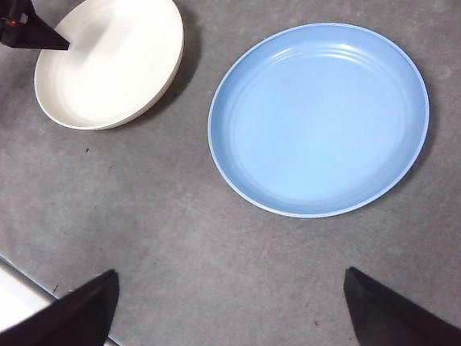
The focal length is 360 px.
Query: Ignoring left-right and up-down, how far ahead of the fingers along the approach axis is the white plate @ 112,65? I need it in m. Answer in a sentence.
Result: Moving straight along its axis, the tool tip reaches the level of the white plate @ 112,65 after 0.372 m.
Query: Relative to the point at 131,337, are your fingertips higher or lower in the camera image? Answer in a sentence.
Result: In the camera image, the fingertips appear higher than the point at 131,337.
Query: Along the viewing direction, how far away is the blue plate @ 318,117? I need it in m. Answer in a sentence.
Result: Measured from the camera, the blue plate @ 318,117 is 0.358 m away.
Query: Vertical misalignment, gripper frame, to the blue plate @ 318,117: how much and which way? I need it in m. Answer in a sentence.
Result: Measured in the wrist cam image, the blue plate @ 318,117's vertical distance from the end effector's aim line is 0.011 m up.
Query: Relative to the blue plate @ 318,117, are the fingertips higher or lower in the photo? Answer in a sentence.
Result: In the photo, the fingertips appear lower than the blue plate @ 318,117.
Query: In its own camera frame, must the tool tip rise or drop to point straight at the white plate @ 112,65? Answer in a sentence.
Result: As shown by the wrist cam, the gripper reaches the white plate @ 112,65 in aim by moving up.
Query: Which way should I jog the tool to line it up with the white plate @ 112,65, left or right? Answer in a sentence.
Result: To center on the white plate @ 112,65, the arm must translate left.
